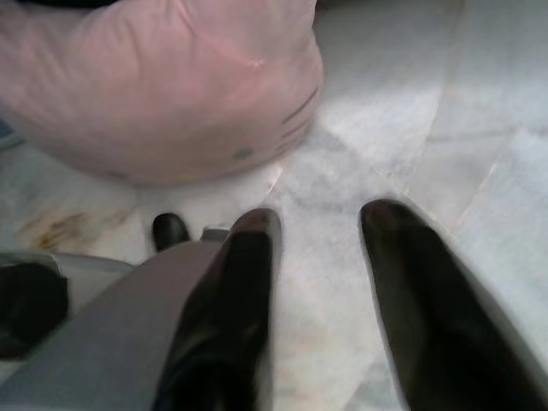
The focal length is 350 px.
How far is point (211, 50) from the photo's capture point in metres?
0.316

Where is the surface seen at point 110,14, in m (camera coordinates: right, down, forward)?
(-0.148, -0.168, 0.310)

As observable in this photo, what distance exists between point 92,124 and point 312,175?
0.362 m

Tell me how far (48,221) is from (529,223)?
865 millimetres

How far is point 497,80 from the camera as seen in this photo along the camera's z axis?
579 millimetres

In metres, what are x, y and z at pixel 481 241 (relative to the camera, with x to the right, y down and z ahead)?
(0.360, 0.072, 0.592)

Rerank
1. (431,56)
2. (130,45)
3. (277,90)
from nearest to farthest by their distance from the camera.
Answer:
(130,45) < (277,90) < (431,56)

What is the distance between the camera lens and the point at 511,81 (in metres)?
0.578

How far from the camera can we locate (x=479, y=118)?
58.5cm

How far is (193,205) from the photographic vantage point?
24.76 inches

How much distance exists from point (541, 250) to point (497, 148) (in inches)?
7.51

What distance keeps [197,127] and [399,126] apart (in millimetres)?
373

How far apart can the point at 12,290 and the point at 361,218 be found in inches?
12.31

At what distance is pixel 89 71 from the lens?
1.057 feet

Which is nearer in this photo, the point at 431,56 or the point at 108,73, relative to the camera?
the point at 108,73

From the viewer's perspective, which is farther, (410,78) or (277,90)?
(410,78)

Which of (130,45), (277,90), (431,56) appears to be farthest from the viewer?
(431,56)

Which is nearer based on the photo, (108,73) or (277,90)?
(108,73)

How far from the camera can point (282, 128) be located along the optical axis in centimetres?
48.1

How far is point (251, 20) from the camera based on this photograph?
305mm

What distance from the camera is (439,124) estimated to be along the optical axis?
0.591 meters

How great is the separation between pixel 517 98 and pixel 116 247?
0.757 m

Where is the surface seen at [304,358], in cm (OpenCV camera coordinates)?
(5.5, 28.8, 62.2)
